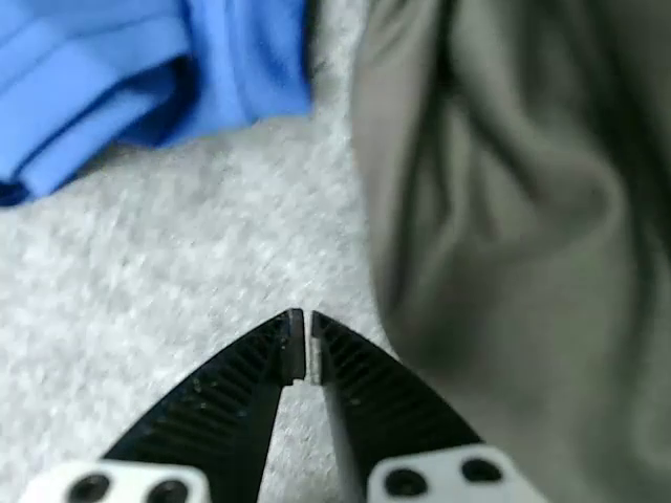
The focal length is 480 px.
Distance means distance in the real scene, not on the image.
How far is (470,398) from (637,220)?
7.5cm

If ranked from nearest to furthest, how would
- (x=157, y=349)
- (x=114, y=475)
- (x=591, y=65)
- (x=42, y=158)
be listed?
(x=114, y=475) < (x=42, y=158) < (x=591, y=65) < (x=157, y=349)

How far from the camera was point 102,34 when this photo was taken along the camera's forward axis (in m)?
0.093

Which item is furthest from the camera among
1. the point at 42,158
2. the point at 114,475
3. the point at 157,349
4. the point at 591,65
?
the point at 157,349

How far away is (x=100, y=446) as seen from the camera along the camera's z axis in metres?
0.174

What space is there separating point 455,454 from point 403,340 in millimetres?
74

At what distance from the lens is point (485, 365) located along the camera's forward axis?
15.5 centimetres

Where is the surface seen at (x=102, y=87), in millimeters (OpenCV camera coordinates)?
(-42, -30, 90)

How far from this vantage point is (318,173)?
142 mm

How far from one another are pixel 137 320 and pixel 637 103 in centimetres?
16.3

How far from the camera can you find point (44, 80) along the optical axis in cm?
8.8

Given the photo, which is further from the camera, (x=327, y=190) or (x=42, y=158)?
(x=327, y=190)

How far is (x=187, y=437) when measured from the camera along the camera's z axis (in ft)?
0.278

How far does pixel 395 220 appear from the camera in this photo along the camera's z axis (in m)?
0.137

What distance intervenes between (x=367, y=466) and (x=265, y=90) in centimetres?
8.6

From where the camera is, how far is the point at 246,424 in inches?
3.48

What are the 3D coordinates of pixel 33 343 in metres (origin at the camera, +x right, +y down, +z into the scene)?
(-0.097, 0.032, 0.159)

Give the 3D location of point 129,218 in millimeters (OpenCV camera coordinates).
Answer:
(-59, -8, 145)

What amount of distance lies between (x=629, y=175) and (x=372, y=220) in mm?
77

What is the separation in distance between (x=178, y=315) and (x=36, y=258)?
0.047 m

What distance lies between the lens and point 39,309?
155mm

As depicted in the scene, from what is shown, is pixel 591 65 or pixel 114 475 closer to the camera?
pixel 114 475

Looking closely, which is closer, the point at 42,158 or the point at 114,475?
the point at 114,475
